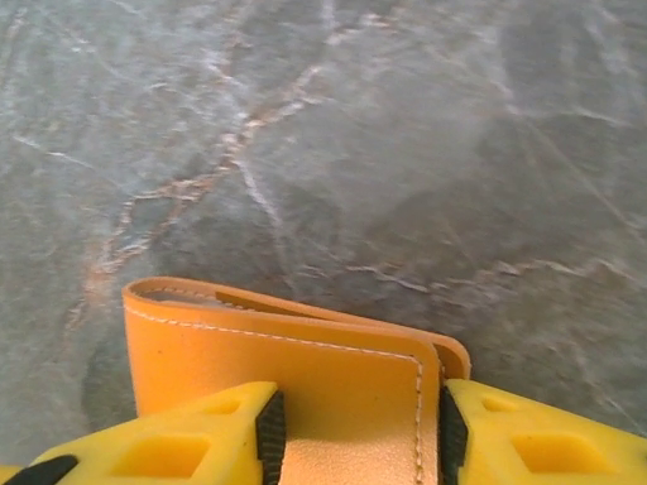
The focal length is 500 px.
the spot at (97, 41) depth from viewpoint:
11 centimeters.
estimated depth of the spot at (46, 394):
17 centimeters.
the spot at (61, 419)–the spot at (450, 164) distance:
15 centimeters.
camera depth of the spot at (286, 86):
9 centimeters.
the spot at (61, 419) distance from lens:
17 centimeters.
